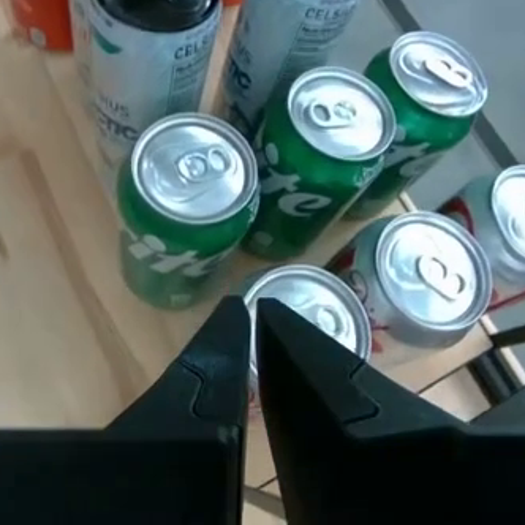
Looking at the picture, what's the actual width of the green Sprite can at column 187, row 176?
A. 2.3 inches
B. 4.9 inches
A
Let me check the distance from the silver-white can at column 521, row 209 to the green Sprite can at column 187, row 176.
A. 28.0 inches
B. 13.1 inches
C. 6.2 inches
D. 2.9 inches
C
